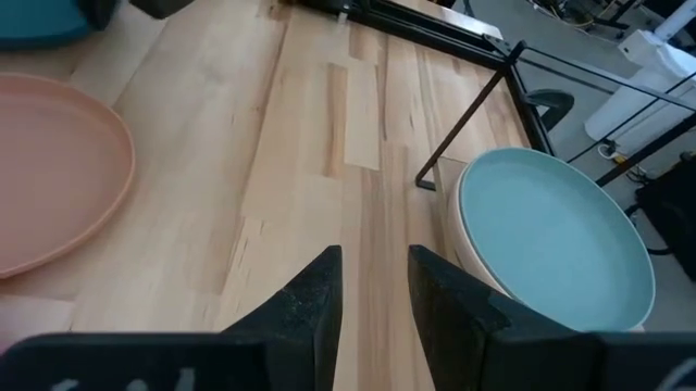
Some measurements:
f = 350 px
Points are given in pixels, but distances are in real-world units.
How far from the spot at pixel (x=687, y=186) is the spot at pixel (x=373, y=323)? A rough figure will do. Answer in a sentence.
=> Taking depth into account, the spot at pixel (x=373, y=323) and the spot at pixel (x=687, y=186) are 2336 mm apart.
Which is farther from the spot the photo was taken from, the spot at pixel (x=373, y=323) or the spot at pixel (x=126, y=22)? Answer in a sentence.
=> Measured from the camera, the farther of the spot at pixel (x=373, y=323) and the spot at pixel (x=126, y=22) is the spot at pixel (x=126, y=22).
Please report the distance between the lens and the spot at pixel (x=487, y=288). A rough figure will do. Answer in a sentence.
=> The spot at pixel (x=487, y=288) lies at roughly 77 mm from the camera.
Are the camera and the spot at pixel (x=436, y=213) more than 240 mm apart?
=> yes
From where this photo was taken, how far away is the spot at pixel (x=176, y=310)? A rough figure will do. Answer in a sentence.
=> The spot at pixel (x=176, y=310) has a depth from the camera of 256 mm.
In terms of depth, which comes first from the camera: the spot at pixel (x=106, y=134) or the spot at pixel (x=687, y=186)? Answer in a sentence.
=> Checking the spot at pixel (x=106, y=134) against the spot at pixel (x=687, y=186), the one with less depth is the spot at pixel (x=106, y=134).
how far the spot at pixel (x=126, y=22) from the spot at pixel (x=487, y=288)
A rough figure will do. Answer in a sentence.
=> A straight line from the spot at pixel (x=126, y=22) to the spot at pixel (x=487, y=288) would be 493 mm long.
